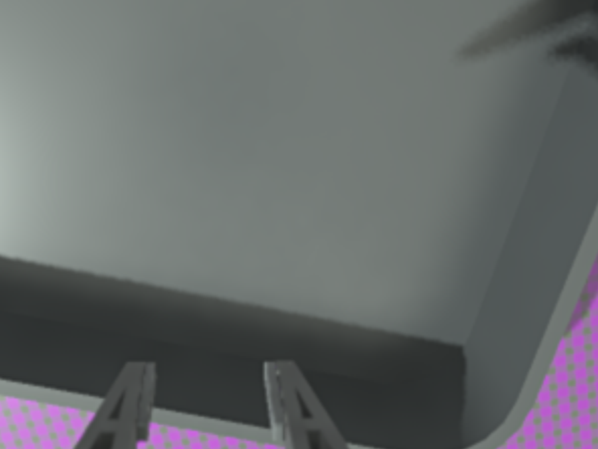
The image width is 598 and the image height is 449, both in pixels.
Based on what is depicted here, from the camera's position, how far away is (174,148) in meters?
0.241

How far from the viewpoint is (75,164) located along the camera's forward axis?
238 mm

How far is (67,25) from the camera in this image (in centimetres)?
21.7

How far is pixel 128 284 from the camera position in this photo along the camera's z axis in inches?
10.30

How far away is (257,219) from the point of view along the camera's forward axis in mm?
258

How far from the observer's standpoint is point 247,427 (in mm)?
244

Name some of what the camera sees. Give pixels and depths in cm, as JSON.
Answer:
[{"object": "tray", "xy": [158, 49], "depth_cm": 22.5}]

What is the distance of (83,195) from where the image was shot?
0.244 m
